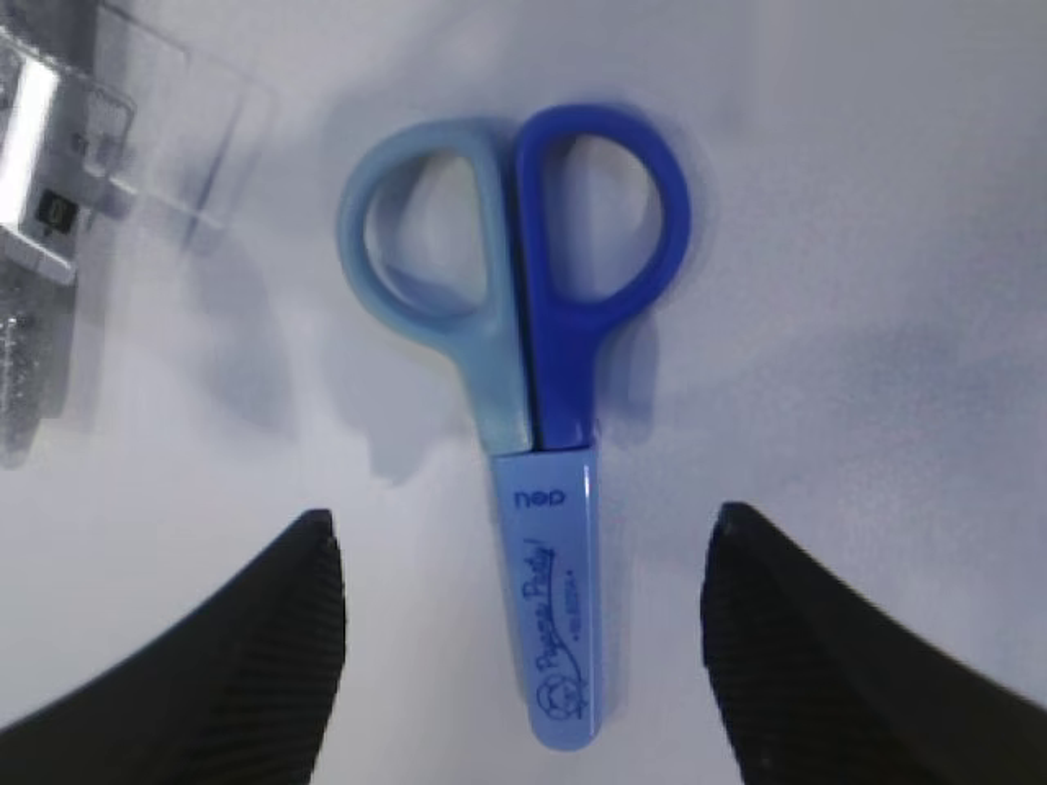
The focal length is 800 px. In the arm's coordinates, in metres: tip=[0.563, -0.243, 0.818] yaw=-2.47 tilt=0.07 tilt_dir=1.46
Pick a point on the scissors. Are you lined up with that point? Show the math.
Scissors: pixel (525, 350)
Where the gripper would land: (522, 466)
Gap right in the image ≈ 0.001 m
Gap up in the image ≈ 0.019 m
Image right, in the arm's axes = (cos(yaw), sin(yaw)) = (cos(-2.47), sin(-2.47)) = (-0.783, -0.622)
Image up, in the arm's axes = (-sin(yaw), cos(yaw)) = (0.622, -0.783)
Move = gap right × image right + gap up × image up = 0.001 × (-0.783, -0.622) + 0.019 × (0.622, -0.783) = (0.011, -0.015) m
New position = tip + move = (0.563, -0.243) + (0.011, -0.015) = (0.574, -0.258) m
Distance to move = √(0.011² + (-0.015)²) = 0.019 m
Lined up (within 0.02 m)? 0.019 < 0.02, so yes
